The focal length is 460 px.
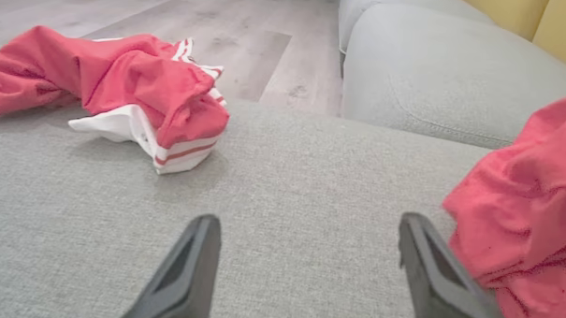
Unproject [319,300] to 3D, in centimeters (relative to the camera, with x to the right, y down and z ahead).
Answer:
(1.9, 7.3, 23.0)

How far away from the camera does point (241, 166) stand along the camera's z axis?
0.34 meters

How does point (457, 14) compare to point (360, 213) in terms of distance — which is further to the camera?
point (457, 14)

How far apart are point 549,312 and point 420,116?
1.569ft

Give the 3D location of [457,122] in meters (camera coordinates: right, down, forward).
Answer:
(0.251, -0.053, 0.646)

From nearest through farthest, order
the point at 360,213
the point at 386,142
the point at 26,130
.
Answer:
the point at 360,213
the point at 26,130
the point at 386,142

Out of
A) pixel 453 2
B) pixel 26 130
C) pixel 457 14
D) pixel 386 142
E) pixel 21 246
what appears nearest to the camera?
pixel 21 246

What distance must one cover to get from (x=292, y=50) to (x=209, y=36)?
1.239ft

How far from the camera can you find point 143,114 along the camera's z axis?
0.33m

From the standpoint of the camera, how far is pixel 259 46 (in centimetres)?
210.6

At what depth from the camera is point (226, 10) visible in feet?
8.78

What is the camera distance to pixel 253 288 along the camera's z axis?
9.16 inches

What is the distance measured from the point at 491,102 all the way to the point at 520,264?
52.9cm

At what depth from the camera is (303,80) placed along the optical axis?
1773 mm

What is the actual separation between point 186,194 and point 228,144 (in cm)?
8.3

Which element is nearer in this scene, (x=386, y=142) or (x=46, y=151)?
(x=46, y=151)

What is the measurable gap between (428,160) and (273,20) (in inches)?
95.46

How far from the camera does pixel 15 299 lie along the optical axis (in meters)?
0.21

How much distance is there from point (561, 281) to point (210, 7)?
2652 millimetres

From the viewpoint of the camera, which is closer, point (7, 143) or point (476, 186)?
point (476, 186)

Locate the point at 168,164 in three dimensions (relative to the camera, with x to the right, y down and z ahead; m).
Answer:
(-0.074, 0.004, 0.306)

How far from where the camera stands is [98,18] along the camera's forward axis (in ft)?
6.72

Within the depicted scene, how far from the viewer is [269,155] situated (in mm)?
359
